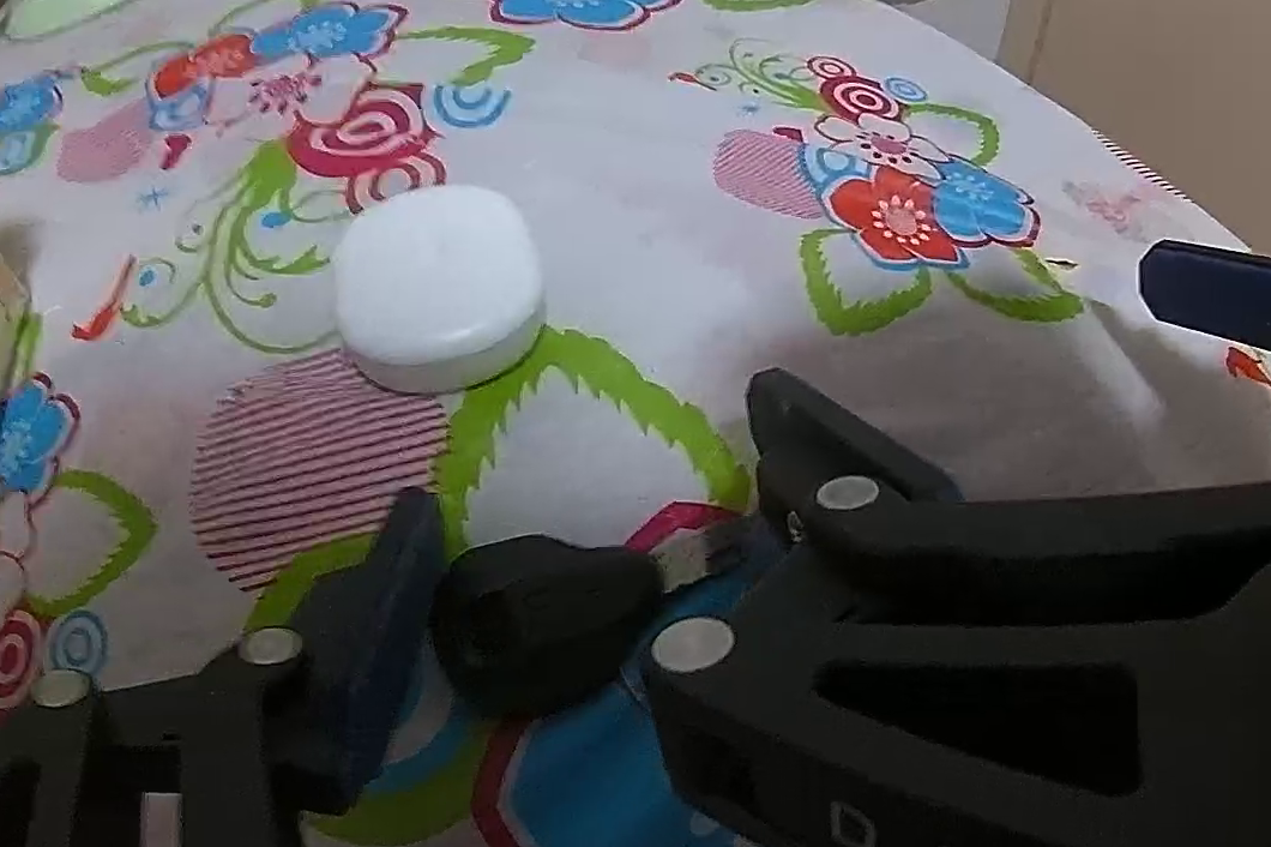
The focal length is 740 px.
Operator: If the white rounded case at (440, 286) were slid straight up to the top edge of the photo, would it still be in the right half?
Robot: no
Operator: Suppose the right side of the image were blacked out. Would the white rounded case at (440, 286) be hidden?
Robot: no
